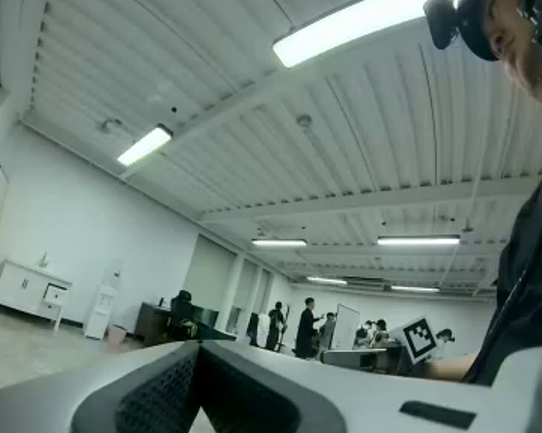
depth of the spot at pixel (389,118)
2.06 m
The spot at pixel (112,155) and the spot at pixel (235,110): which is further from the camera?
the spot at pixel (112,155)
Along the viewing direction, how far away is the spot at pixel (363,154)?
2.53 m
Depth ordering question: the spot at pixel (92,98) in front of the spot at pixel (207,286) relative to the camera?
yes
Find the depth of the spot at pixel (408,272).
5.07 m
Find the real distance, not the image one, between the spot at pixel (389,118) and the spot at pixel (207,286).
4.83 m
